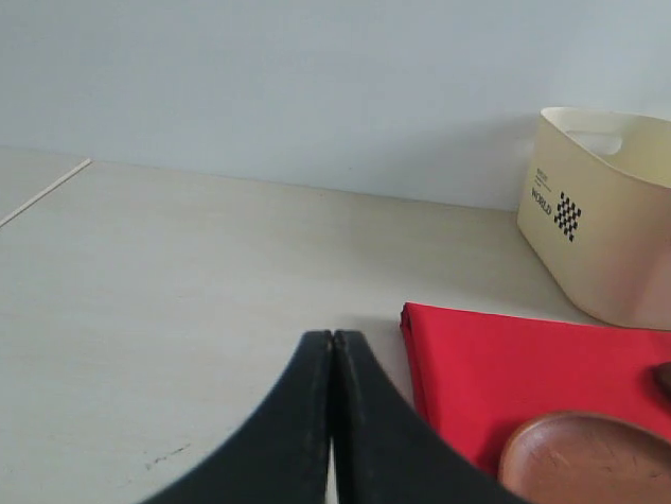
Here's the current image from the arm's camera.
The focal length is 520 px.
How far is the table near (x=155, y=317) from me, looking through this camera? Report lengths in cm. Use a full sentence.
Answer: Seen from the camera, the table near (x=155, y=317) lies at a depth of 40.4 cm.
Checking: how far is the surface at (x=559, y=419) from the table near (x=155, y=317)? Report lengths in cm. Use a full sentence.
Answer: The surface at (x=559, y=419) and the table near (x=155, y=317) are 29.0 cm apart.
From where this photo was taken, how far away is the surface at (x=336, y=319)? Report lengths in cm. Use a full sentence.
Answer: Relative to the camera, the surface at (x=336, y=319) sits at a depth of 42.5 cm.
Which one's nearer, the surface at (x=137, y=442) or the surface at (x=566, y=181)? Use a full sentence.
Answer: Checking the surface at (x=137, y=442) against the surface at (x=566, y=181), the one with less depth is the surface at (x=137, y=442).
How far does the camera sit from the surface at (x=559, y=419)? Report lengths in cm. Use a full sentence.
Answer: Seen from the camera, the surface at (x=559, y=419) lies at a depth of 32.6 cm.
So how far away from us is the surface at (x=536, y=16) in this picture? Report lengths in cm. Use a full sentence.
Answer: The distance between the lens and the surface at (x=536, y=16) is 53.8 cm.
Check whether the distance from the camera to the surface at (x=393, y=483) is below 4 cm.
Answer: no
